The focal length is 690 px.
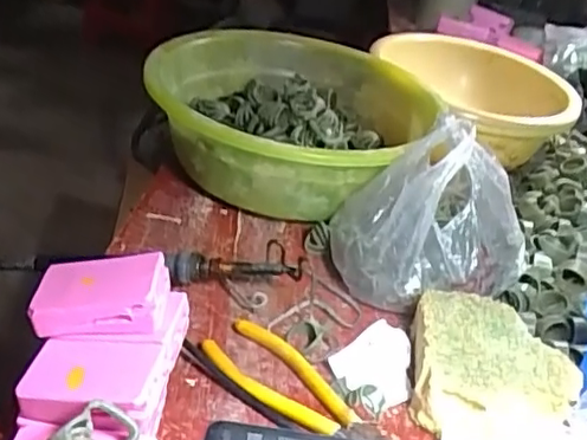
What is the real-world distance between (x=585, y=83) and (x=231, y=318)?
0.723m

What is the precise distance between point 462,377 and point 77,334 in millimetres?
228

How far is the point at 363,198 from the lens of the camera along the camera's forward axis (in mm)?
538

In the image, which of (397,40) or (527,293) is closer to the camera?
(527,293)

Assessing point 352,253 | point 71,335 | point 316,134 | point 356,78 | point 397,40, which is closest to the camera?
point 71,335

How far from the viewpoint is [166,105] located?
538mm

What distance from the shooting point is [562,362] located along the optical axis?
1.464 ft

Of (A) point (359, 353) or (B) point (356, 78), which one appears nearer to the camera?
(A) point (359, 353)

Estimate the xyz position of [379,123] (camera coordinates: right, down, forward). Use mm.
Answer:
(92, -104, 738)

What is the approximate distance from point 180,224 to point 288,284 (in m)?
0.109

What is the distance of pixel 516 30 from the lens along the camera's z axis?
1.320 metres

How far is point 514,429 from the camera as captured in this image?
0.400m

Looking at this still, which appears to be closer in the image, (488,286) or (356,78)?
(488,286)

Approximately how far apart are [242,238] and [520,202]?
30.1 centimetres

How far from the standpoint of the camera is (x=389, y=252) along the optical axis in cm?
50.3

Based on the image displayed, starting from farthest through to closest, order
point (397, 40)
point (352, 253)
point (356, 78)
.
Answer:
point (397, 40), point (356, 78), point (352, 253)

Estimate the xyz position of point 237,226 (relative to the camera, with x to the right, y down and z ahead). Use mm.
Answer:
(-48, 6, 586)

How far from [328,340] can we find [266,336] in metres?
0.044

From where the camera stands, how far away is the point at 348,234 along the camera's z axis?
20.82 inches

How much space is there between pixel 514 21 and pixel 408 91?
74.0 centimetres

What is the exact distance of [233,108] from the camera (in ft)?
2.067

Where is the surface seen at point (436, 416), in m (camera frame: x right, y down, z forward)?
(0.087, 0.120, 0.418)

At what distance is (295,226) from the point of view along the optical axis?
59.3 centimetres
